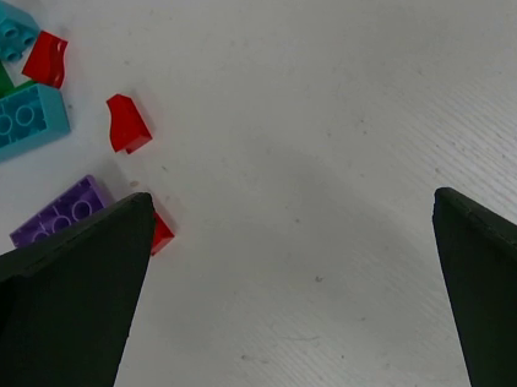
Q: is the purple brick left of the jaws
A: Yes.
Q: Forward distance along the gripper's pointing direction, fingertips to the purple brick?
A: ~7.7 centimeters.
